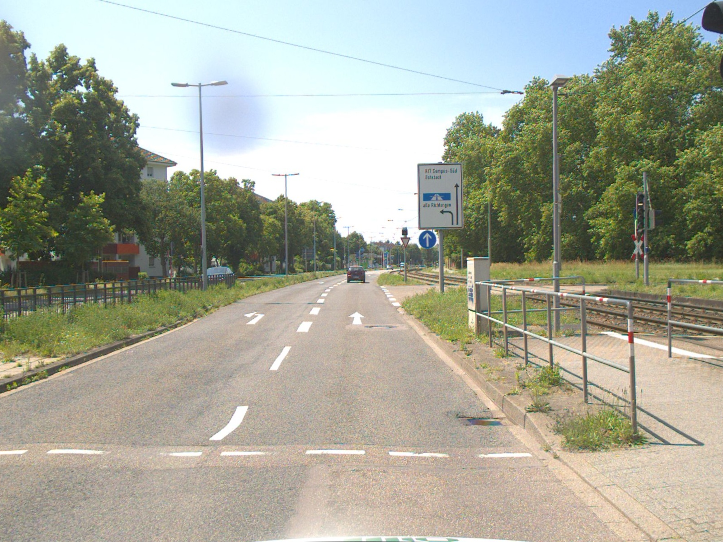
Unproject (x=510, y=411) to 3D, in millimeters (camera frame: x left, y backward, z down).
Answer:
(-1623, -7927, 1453)

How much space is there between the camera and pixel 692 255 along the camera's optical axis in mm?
66535

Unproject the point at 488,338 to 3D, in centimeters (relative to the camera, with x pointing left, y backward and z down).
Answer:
(-223, -1283, 113)

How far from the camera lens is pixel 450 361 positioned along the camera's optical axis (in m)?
11.7

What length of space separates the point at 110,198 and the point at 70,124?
21.3 ft

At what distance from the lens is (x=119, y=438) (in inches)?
254

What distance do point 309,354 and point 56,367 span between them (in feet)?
13.4

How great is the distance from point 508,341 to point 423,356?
1.59 metres

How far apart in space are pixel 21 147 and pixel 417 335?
34.6 metres

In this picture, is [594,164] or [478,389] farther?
[594,164]

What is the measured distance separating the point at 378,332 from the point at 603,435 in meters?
10.4

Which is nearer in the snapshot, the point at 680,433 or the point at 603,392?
the point at 680,433

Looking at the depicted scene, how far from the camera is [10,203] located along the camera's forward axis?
43035 mm

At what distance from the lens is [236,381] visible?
9.75 m

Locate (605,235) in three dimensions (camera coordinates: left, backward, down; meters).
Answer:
(-24.38, -72.84, -3.35)

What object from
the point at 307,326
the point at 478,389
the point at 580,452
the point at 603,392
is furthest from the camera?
the point at 307,326

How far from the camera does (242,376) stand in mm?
10244

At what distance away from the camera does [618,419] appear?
20.6ft

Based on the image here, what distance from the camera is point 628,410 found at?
20.8ft

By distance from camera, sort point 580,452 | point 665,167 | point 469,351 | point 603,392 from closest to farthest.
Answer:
1. point 580,452
2. point 603,392
3. point 469,351
4. point 665,167

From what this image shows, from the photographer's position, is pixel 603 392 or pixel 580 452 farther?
pixel 603 392

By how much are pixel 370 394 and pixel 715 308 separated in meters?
15.0

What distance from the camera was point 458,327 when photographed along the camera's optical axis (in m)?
14.1
